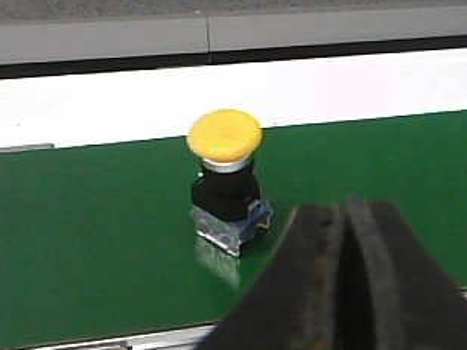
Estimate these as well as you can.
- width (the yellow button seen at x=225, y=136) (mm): 36
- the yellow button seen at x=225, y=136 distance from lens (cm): 37
